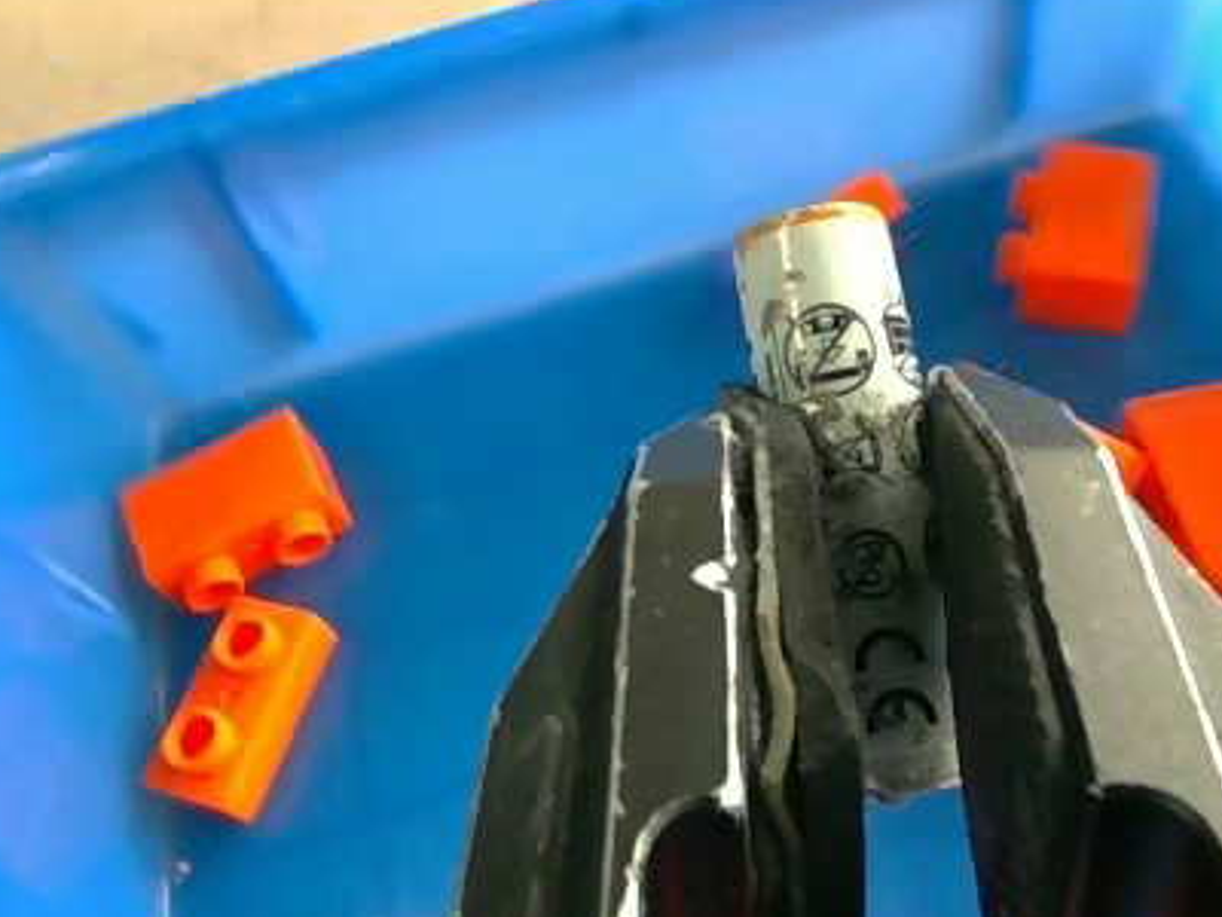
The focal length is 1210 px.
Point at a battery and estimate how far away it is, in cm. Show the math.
Pixel: (844, 411)
Edge pixels: (802, 211), (925, 788)
Size in pixels = sqrt((925 - 802)^2 + (788 - 211)^2) = 590 px
Actual size ≈ 4.8 cm
Distance = focal length * actual size / size in pixels = 1210 * 4.8 / 590 = 9.8 cm
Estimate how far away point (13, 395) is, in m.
0.181
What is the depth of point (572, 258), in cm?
22.0
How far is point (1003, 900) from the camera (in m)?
0.064
